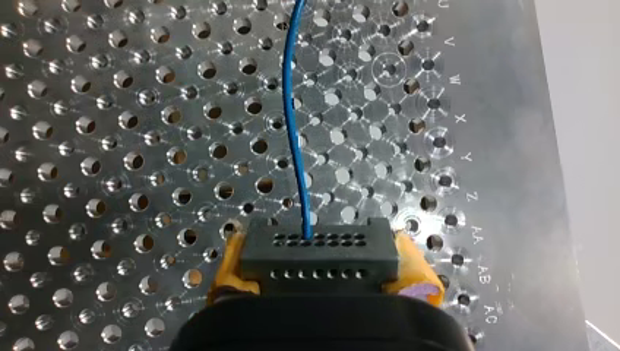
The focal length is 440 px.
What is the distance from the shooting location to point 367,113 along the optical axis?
0.727 ft

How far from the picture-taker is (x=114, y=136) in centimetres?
21.2

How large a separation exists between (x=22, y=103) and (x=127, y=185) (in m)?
0.063

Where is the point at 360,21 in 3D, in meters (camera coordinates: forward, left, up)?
(0.223, -0.025, 0.084)

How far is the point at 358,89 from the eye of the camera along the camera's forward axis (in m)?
0.222

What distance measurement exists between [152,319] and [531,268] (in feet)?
0.617

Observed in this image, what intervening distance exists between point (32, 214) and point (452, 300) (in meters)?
0.206

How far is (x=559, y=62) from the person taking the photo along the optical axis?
9.26 inches

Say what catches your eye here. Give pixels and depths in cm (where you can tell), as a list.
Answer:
- blue cable (293, 123)
- dark connector (319, 243): 11.4 cm
- bench (110, 146): 21.2 cm

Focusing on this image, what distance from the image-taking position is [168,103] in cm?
21.5

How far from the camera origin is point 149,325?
209mm

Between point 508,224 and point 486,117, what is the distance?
55 millimetres

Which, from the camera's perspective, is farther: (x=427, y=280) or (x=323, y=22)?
(x=323, y=22)

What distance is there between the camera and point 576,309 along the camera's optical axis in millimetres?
224

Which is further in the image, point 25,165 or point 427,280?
point 25,165

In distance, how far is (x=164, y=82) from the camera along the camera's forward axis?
0.215 m

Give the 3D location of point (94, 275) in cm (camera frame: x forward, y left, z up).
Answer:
(20.8, 10.2, -4.1)

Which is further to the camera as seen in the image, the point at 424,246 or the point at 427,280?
the point at 424,246
